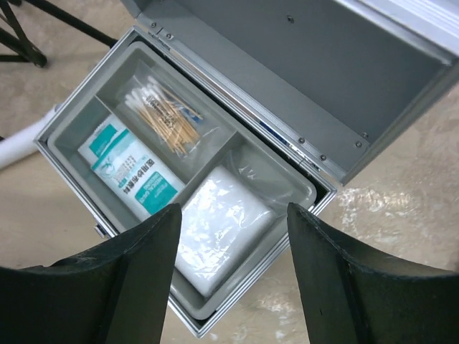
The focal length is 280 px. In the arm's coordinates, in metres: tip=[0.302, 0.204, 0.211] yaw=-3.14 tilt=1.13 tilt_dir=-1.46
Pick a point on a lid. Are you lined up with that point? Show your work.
Lid: pixel (346, 75)
Spot straight below the gripper: (258, 223)
Gap right in the image: about 0.065 m
Gap up in the image: about 0.074 m
Image right, in the arm's axes = (cos(yaw), sin(yaw)) = (cos(-3.14), sin(-3.14)) = (-1.000, -0.002)
Image up, in the arm's axes = (-sin(yaw), cos(yaw)) = (0.002, -1.000)
Move = gap right * image right + gap up * image up = 0.065 * (-1.000, -0.002) + 0.074 * (0.002, -1.000) = (-0.065, -0.074) m
Target = tip + move = (0.302, 0.204) + (-0.065, -0.074) = (0.237, 0.130) m
Distance to move = sqrt((-0.065)^2 + (-0.074)^2) = 0.098 m
Lined up (within 0.02 m)? 0.098 >= 0.02, so no
